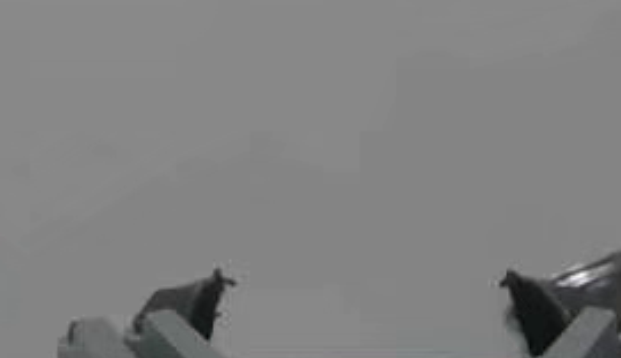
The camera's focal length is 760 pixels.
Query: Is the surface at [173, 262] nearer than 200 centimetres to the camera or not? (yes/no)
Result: yes
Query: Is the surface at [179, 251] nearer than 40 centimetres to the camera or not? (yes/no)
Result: no
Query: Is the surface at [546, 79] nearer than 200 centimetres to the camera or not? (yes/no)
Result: yes
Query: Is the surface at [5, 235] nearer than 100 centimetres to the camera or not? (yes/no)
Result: yes
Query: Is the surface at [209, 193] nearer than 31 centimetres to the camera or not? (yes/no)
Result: no
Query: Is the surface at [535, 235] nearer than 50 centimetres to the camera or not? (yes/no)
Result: no
